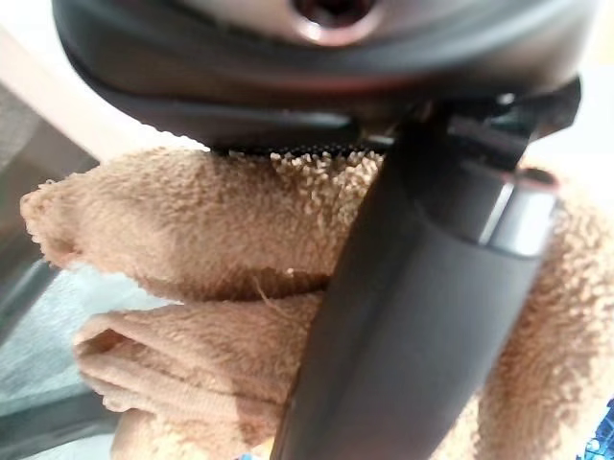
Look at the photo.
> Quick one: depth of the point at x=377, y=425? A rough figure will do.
69 millimeters
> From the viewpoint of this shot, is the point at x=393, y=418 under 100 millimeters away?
yep
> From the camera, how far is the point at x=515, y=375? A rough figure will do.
73 millimeters
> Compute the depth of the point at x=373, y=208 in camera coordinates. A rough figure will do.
67 millimeters
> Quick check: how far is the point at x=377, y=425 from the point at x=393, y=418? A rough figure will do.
5 millimeters
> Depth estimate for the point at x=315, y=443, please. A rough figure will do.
76 millimeters
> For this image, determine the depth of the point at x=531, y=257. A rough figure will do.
58 millimeters
